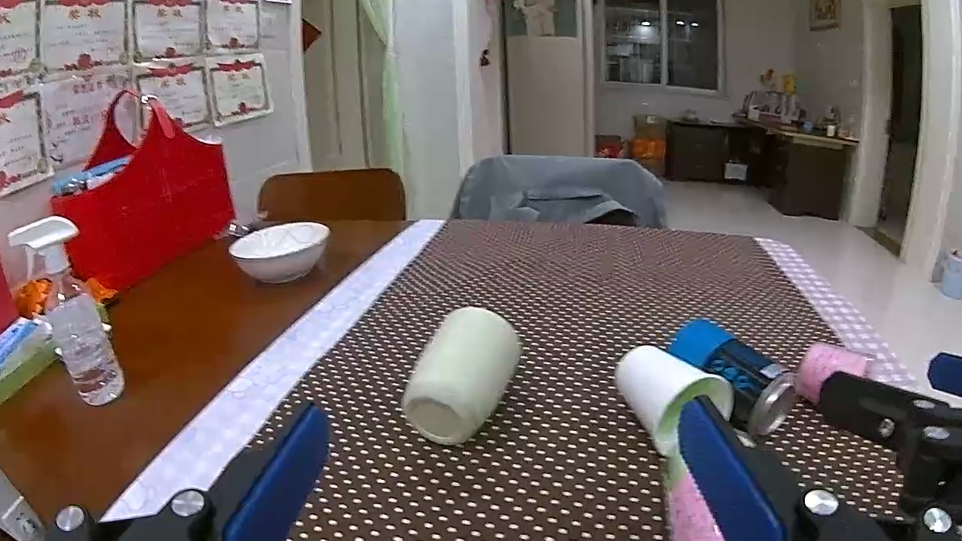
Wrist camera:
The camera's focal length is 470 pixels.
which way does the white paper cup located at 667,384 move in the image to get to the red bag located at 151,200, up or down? up
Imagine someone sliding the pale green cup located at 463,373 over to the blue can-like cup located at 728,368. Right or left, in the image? right
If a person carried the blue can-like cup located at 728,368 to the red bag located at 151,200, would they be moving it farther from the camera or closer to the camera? farther
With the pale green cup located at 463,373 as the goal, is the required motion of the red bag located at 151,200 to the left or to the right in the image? right
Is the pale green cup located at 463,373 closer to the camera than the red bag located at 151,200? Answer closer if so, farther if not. closer
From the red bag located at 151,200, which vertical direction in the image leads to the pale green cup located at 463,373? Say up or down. down
